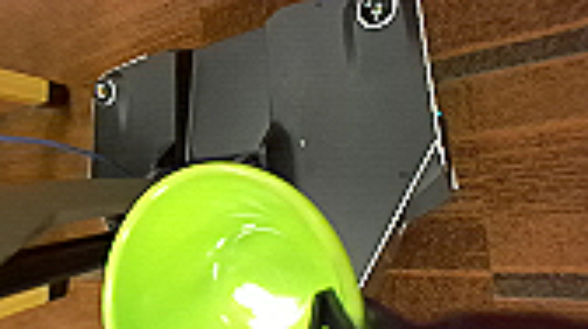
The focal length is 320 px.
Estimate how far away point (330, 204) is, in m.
0.429
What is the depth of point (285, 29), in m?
0.492
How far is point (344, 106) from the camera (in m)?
0.440
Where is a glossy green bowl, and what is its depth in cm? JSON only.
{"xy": [218, 253], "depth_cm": 16.5}
